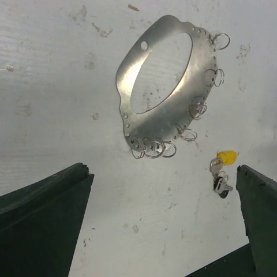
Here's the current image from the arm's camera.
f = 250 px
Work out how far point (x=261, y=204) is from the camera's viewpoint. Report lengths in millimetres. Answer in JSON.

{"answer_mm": 99}

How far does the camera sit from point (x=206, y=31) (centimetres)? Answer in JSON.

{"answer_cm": 30}

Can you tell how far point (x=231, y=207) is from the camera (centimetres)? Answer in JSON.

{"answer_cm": 42}

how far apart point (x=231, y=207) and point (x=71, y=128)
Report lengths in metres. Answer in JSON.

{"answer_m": 0.32}

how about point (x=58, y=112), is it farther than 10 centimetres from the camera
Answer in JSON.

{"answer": true}

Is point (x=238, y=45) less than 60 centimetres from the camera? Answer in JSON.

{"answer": true}

